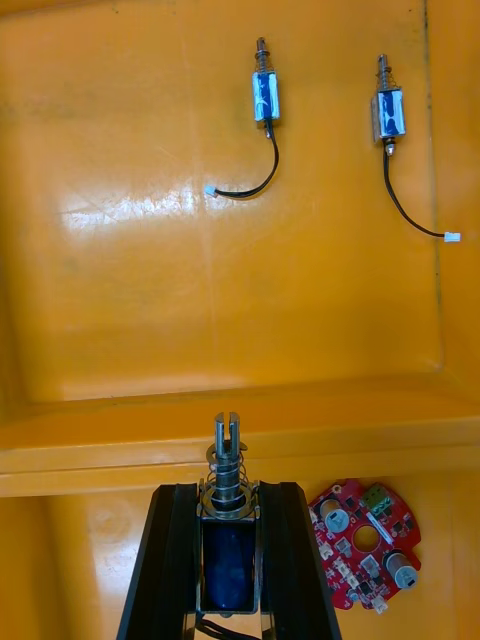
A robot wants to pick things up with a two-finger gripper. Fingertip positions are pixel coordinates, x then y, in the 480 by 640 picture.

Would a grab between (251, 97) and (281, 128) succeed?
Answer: No

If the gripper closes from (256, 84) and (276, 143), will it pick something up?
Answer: No

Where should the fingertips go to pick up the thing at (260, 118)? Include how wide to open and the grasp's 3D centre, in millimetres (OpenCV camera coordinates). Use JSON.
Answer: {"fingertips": [[237, 97], [294, 91]], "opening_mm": 37, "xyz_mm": [22, -138, 249]}

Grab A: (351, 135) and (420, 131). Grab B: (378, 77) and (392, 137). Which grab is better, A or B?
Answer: A

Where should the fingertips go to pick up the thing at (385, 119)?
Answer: [[355, 110], [416, 105]]

